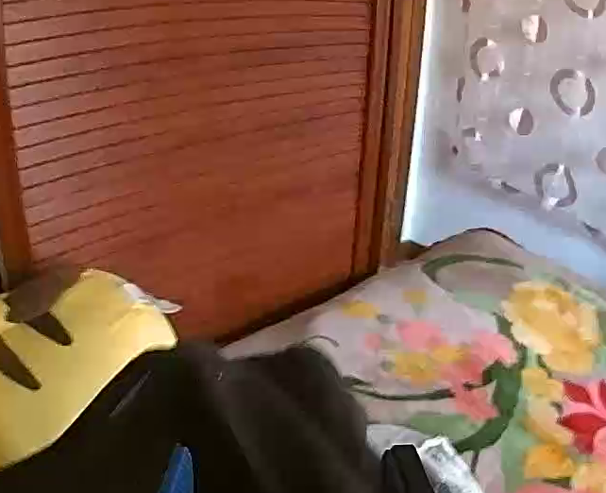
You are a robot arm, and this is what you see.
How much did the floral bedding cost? The photo can't show what the bedding cost.
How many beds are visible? One
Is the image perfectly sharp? No, it's somewhat blurry
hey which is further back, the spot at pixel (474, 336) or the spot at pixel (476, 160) the spot at pixel (476, 160)
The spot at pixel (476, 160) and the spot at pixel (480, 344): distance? roughly 109.4 cm
